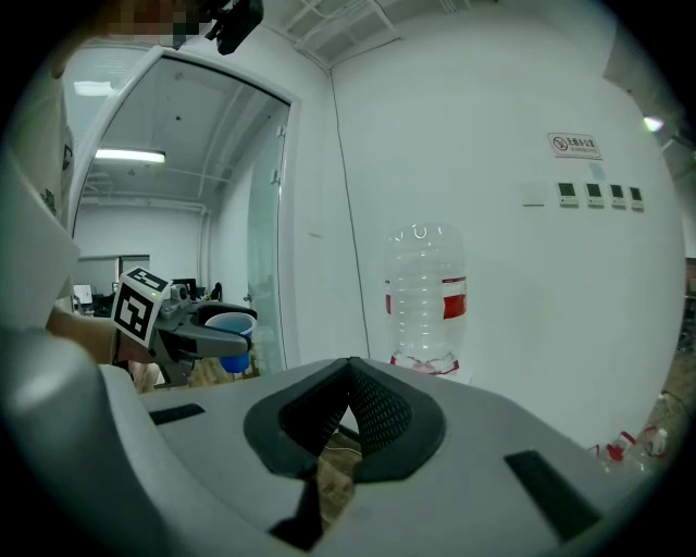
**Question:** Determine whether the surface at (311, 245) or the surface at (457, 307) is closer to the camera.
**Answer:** surface at (457, 307)

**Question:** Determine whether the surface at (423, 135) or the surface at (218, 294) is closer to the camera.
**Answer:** surface at (423, 135)

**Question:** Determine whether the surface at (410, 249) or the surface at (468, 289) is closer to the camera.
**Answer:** surface at (410, 249)

